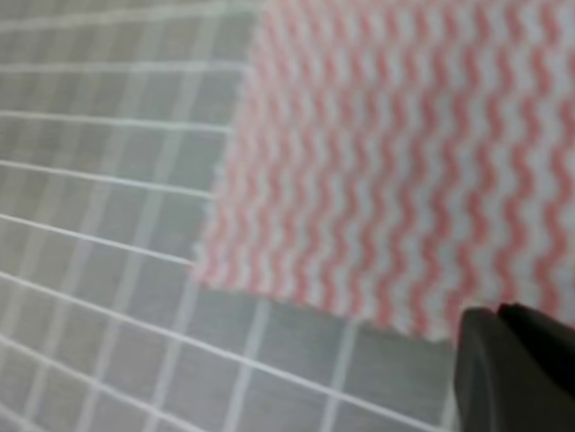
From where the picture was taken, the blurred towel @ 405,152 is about 25cm away.
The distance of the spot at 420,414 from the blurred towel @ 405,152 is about 11cm.
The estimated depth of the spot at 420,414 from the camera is 22cm.
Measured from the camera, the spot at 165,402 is 29cm away.
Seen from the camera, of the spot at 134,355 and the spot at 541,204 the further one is the spot at 134,355.
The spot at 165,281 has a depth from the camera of 31cm.
